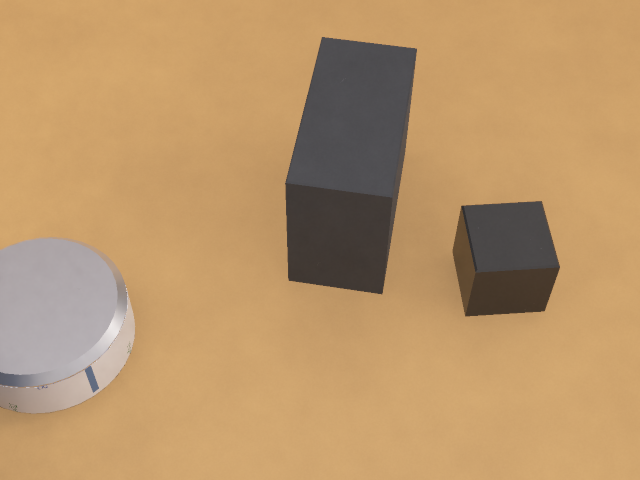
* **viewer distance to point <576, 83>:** 61 cm
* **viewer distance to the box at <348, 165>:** 46 cm
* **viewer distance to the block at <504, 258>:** 48 cm
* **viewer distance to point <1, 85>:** 60 cm
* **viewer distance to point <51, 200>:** 55 cm
